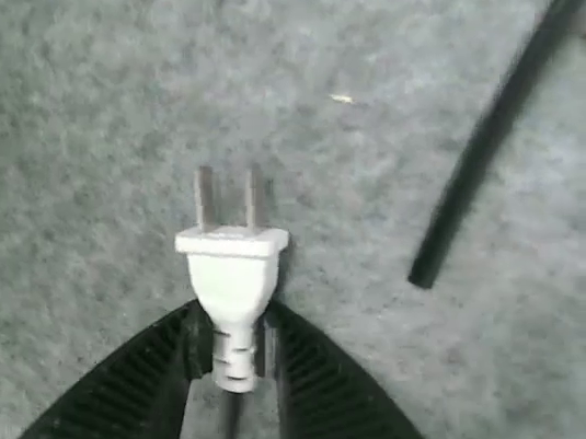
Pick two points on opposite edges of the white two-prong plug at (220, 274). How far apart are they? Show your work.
True size ≈ 2.0 cm
Edges: (188, 267), (274, 287)
Apparent size = √((274 - 188)² + (287 - 267)²) = 88 px
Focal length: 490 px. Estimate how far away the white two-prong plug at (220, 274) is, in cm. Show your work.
Distance = focal length · true size / apparent size = 490 · 2.0 / 88 = 11.1 cm
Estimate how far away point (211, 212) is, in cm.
12.1
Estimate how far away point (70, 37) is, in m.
0.120
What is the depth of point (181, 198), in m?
0.124
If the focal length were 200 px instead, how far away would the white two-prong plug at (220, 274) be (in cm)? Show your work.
Distance = focal length · true size / apparent size = 200 · 2.0 / 88 = 4.5 cm
